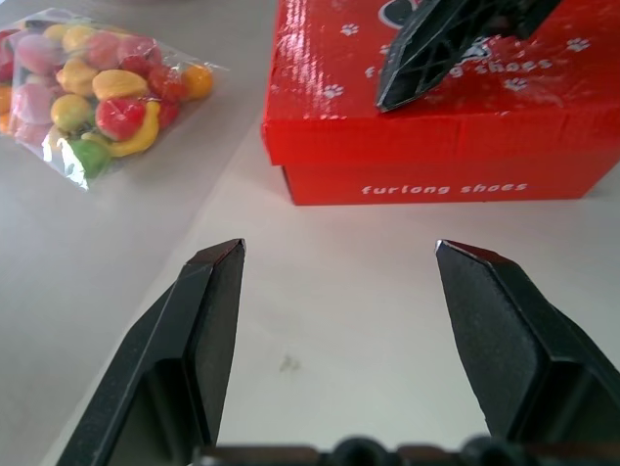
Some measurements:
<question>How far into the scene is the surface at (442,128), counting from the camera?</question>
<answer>Approximately 18.4 cm</answer>
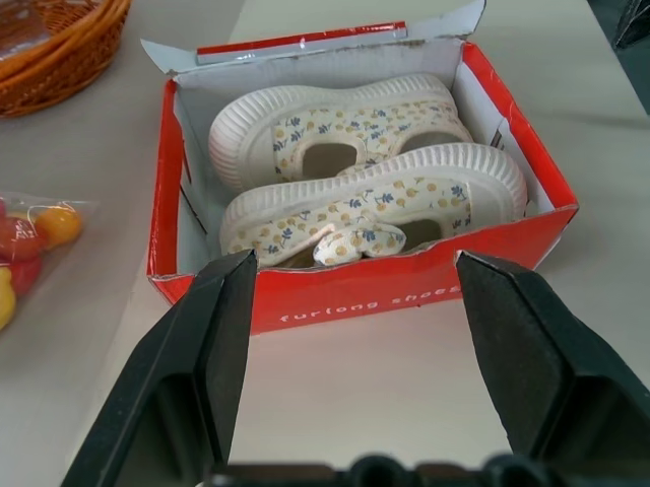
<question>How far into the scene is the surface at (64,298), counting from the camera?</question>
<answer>Approximately 25.5 cm</answer>
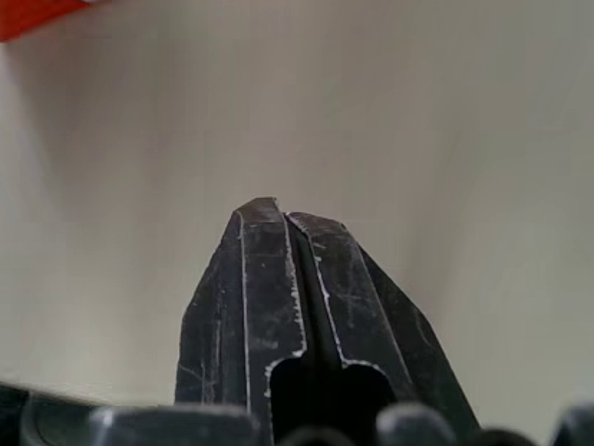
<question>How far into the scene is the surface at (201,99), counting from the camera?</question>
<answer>Approximately 19.4 cm</answer>
